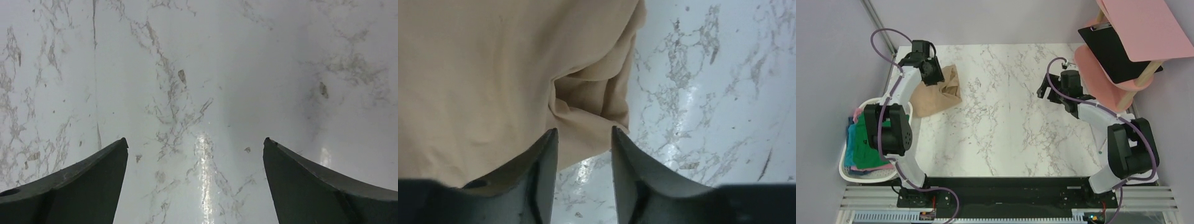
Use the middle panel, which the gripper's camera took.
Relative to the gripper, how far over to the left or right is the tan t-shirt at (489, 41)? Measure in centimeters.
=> Left 7.0 centimeters.
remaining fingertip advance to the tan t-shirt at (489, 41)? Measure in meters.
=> 0.077 meters.
